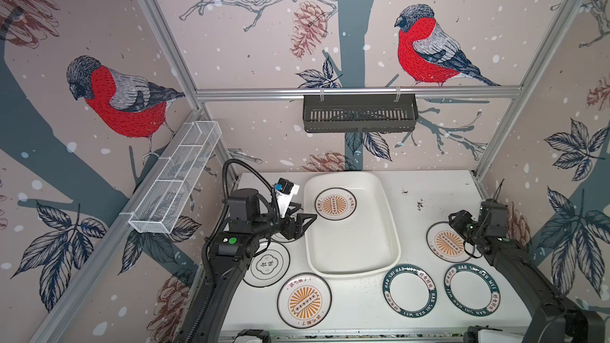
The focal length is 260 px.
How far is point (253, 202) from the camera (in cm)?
57.2
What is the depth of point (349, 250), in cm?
96.0
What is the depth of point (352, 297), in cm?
86.7
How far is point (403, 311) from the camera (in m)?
0.82
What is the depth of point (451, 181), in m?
1.21
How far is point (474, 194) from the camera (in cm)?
115.9
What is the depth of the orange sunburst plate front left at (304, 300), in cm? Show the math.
Real span: about 18.2 cm
Edges: (277, 300), (331, 300)
Span in the image = 331 - 277 = 54 px
Distance = focal length * real span / span in the image = 260 * 18.2 / 54 = 87.6 cm
